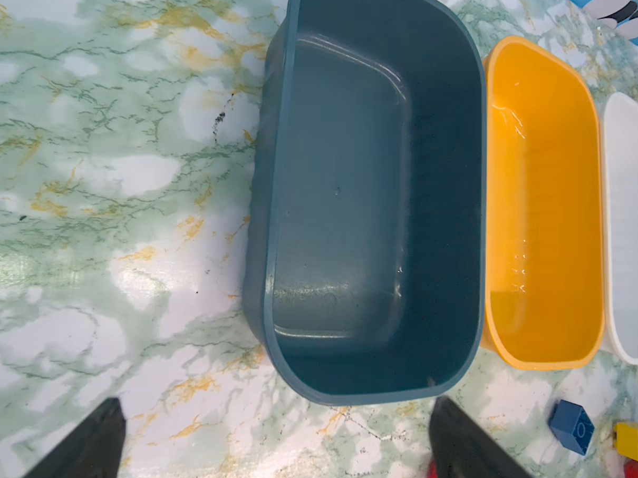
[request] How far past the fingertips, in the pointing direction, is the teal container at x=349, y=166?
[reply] 20.2 centimetres.
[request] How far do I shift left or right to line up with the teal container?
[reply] Right by 6.2 centimetres.
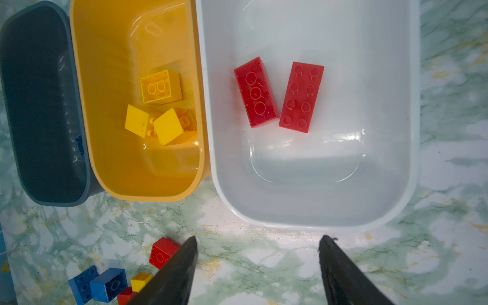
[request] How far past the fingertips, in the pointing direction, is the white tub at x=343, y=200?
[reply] 7.1 centimetres.
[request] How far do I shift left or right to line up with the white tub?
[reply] Right by 9.0 centimetres.
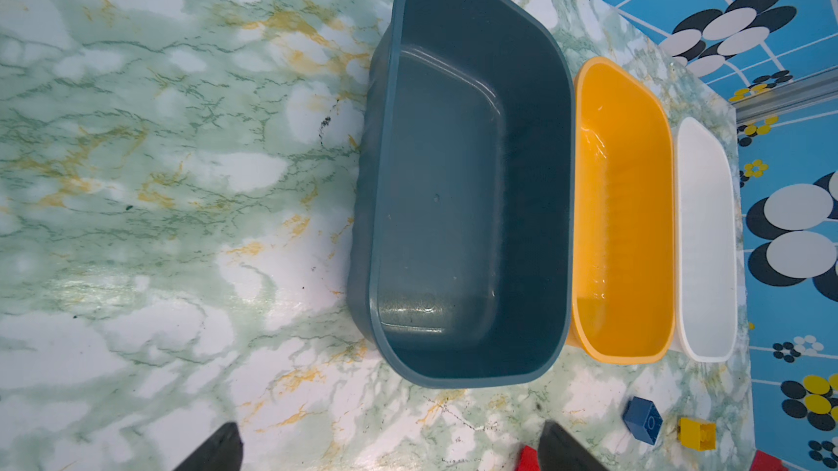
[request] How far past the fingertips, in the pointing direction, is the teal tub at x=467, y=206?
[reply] 20.6 centimetres.
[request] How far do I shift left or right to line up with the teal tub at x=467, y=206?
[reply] Right by 7.2 centimetres.
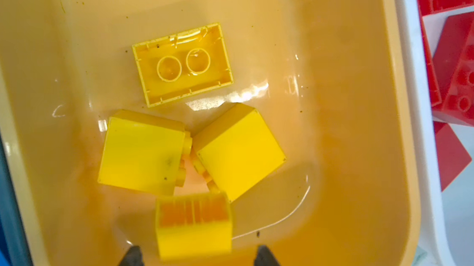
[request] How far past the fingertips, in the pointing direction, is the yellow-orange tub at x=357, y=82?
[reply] 7.0 centimetres.
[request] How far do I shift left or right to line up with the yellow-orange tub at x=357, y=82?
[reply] Right by 8.4 centimetres.
